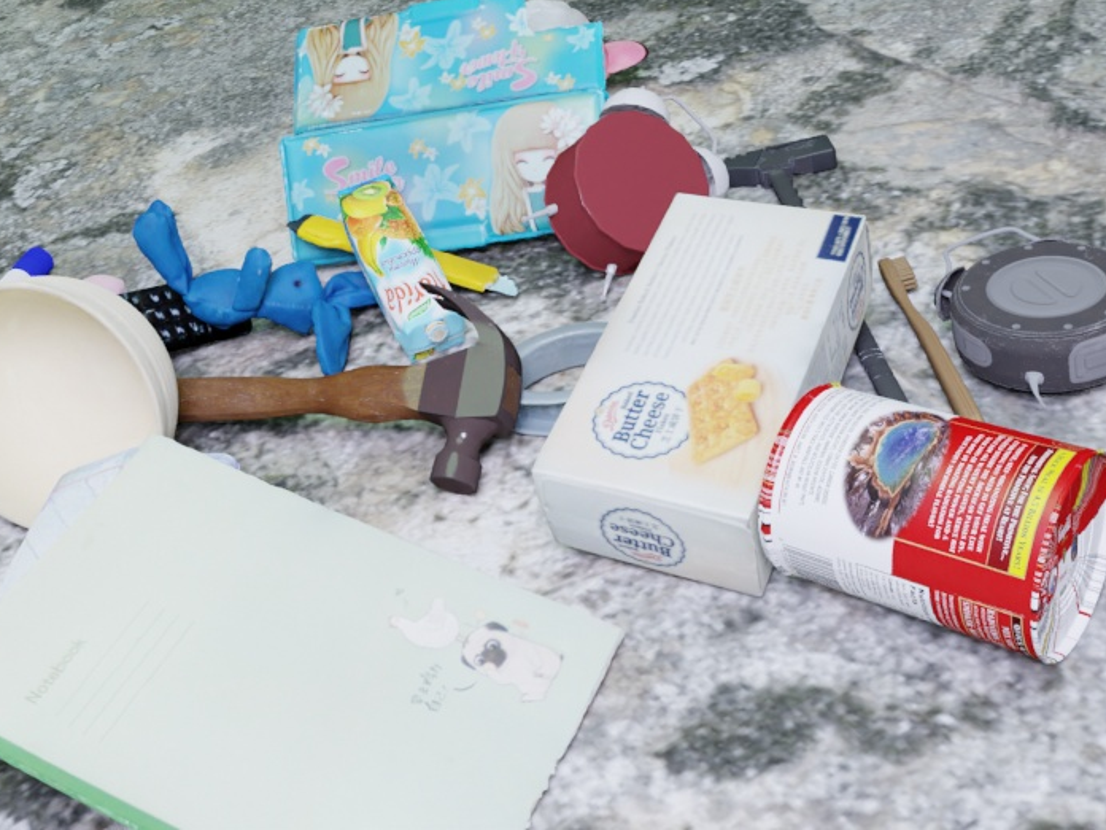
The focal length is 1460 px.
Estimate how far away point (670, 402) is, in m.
0.690
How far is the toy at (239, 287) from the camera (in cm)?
91.5
